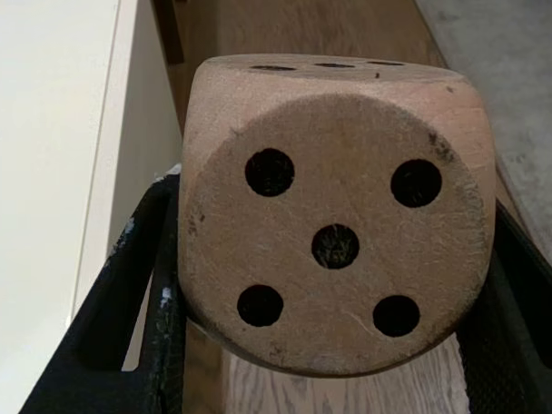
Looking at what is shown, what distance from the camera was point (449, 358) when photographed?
778 millimetres

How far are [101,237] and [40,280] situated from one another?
50 mm

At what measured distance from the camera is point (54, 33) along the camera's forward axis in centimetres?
55.2

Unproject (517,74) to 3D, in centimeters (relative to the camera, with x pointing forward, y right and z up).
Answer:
(109.1, 42.9, 23.7)

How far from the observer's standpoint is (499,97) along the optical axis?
41.71 inches

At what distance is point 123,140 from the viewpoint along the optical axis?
1.607 ft

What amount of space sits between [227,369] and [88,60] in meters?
0.441

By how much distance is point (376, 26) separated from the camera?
120.4cm

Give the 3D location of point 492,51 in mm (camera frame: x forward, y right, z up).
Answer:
(1138, 401, 292)

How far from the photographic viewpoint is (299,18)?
1230 millimetres

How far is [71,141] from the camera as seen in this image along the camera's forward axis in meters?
0.473

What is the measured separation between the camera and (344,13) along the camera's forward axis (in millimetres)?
1235

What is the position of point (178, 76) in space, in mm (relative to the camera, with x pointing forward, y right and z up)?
(940, -160, 204)

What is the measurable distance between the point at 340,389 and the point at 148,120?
0.417 m

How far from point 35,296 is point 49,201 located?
0.080 meters

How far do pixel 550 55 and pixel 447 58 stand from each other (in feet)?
0.618

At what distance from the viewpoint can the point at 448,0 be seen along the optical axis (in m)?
1.242

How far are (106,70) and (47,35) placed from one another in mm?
79
